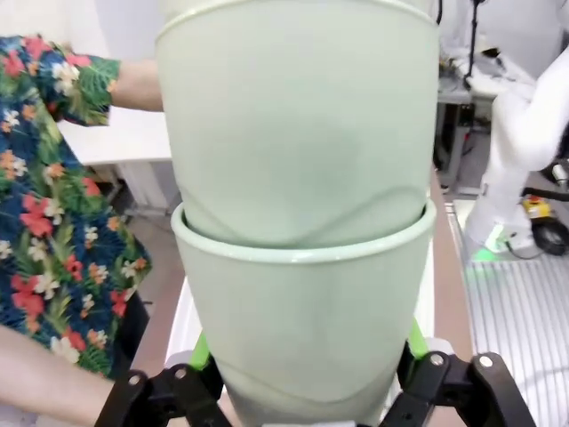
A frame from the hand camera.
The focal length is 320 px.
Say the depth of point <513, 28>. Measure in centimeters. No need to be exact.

Approximately 238 centimeters.

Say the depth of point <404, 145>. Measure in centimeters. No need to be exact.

Approximately 7 centimeters.

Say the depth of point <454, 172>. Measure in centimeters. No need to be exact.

Approximately 201 centimeters.

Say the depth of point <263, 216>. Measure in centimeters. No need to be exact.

Approximately 7 centimeters.

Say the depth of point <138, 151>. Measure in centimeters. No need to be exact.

Approximately 109 centimeters.

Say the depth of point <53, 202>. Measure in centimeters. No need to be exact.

Approximately 46 centimeters.

